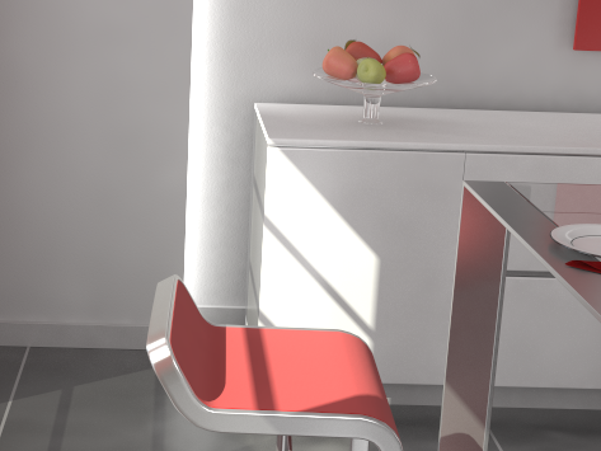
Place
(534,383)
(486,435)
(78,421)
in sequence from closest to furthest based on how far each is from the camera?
(486,435) < (78,421) < (534,383)

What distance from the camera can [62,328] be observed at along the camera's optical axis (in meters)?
3.96

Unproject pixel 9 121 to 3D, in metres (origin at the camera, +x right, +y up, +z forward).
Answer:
(-0.99, 0.35, 3.75)

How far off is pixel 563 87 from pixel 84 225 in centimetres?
179

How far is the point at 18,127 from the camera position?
3.76m

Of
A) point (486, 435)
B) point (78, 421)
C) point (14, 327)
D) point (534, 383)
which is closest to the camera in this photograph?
point (486, 435)

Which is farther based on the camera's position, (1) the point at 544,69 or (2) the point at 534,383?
(1) the point at 544,69

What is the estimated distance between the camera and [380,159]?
344cm

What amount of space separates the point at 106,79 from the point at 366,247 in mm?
1050

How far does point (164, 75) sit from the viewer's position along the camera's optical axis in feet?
12.4

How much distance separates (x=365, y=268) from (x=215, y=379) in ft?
5.14

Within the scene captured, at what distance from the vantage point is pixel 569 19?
13.4ft

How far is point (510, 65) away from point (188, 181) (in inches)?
48.3

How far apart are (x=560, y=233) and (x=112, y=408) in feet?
6.26

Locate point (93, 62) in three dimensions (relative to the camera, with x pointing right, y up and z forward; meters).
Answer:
(-0.70, 0.55, 3.73)

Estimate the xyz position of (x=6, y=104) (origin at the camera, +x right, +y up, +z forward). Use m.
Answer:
(-0.99, 0.41, 3.74)

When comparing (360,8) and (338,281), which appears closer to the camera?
(338,281)

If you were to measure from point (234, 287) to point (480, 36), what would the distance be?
128 centimetres

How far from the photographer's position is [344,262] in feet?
11.5

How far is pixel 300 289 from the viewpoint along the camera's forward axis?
11.6 feet

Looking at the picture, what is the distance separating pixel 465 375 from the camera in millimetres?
2568

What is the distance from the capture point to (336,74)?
11.9 feet

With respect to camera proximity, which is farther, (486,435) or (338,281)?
(338,281)
